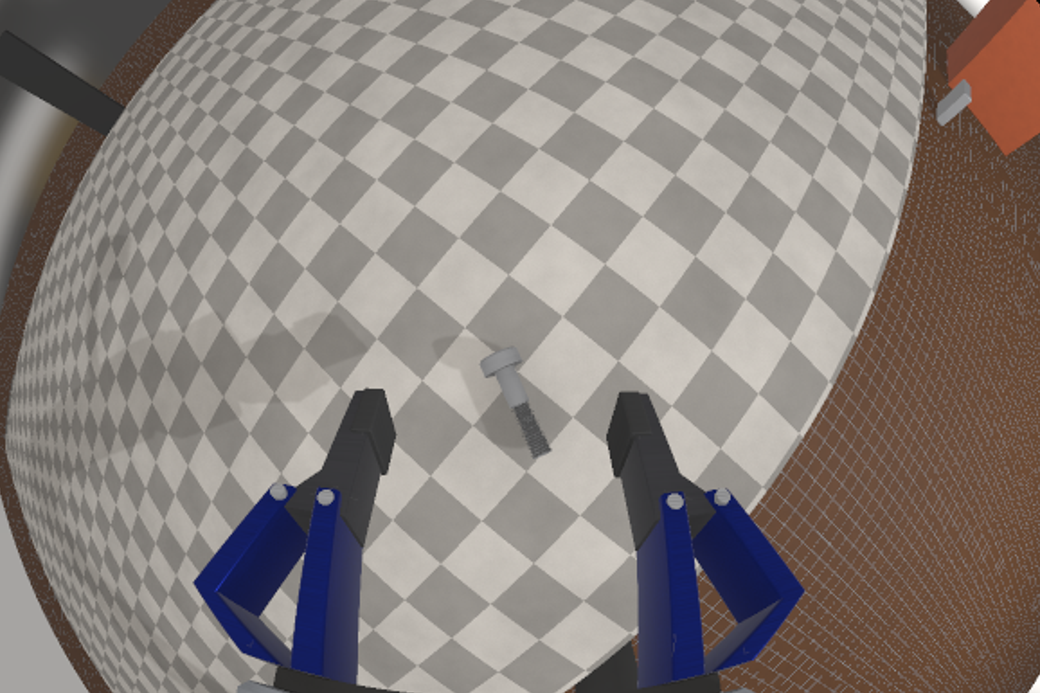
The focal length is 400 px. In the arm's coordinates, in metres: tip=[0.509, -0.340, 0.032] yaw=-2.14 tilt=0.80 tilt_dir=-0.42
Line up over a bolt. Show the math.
Bolt: at (515, 396)
Going straight down, the gripper lands at: (523, 408)
Error right in the image ≈ -0.004 m
Error up in the image ≈ 0.007 m
Image right, in the arm's axes = (cos(yaw), sin(yaw)) = (cos(-2.14), sin(-2.14)) = (-0.539, -0.842)
Image up, in the arm's axes = (-sin(yaw), cos(yaw)) = (0.842, -0.539)
Move = error right × image right + error up × image up = -0.004 × (-0.539, -0.842) + 0.007 × (0.842, -0.539) = (0.008, 0.000) m
New position = tip + move = (0.509, -0.340) + (0.008, 0.000) = (0.517, -0.340) m
Distance to move = √(0.008² + 0.000²) = 0.008 m
Already lined up (within 0.02 m)? 0.008 < 0.02, so yes
